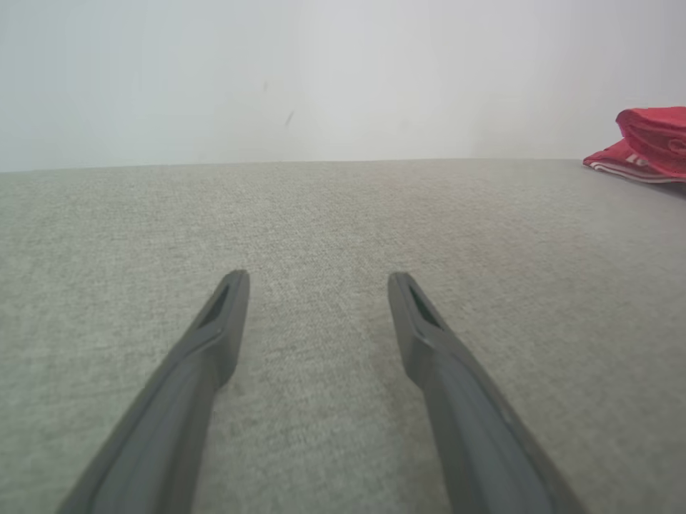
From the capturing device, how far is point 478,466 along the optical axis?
0.063 metres

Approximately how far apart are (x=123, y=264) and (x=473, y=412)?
0.375ft

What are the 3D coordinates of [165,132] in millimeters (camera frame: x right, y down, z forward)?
(-208, -148, 393)

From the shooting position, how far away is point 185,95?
383mm

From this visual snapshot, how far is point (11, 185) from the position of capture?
0.144 metres

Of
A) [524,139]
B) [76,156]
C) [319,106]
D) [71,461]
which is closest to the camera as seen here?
[71,461]

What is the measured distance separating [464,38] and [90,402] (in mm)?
602

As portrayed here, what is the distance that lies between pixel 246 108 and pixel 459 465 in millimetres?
443

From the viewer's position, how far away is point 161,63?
357mm

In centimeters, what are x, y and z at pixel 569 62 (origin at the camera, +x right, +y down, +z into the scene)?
(38.2, -32.9, 62.1)

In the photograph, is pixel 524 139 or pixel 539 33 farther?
pixel 524 139

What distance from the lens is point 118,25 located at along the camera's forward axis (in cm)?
32.3

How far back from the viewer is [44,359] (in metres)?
0.072

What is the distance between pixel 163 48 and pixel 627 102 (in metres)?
0.849

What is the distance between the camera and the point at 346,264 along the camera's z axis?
0.139m

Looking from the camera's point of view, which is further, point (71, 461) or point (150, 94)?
point (150, 94)

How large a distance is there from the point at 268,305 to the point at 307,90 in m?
0.404

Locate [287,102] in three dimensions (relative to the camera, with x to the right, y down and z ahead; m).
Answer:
(-0.070, -0.197, 0.442)

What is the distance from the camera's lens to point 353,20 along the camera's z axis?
1.405ft

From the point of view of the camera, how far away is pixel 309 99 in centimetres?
45.4

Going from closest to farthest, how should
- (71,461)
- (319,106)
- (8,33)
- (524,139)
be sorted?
(71,461), (8,33), (319,106), (524,139)

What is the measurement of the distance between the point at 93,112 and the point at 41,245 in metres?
0.330

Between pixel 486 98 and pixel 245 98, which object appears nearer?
pixel 245 98
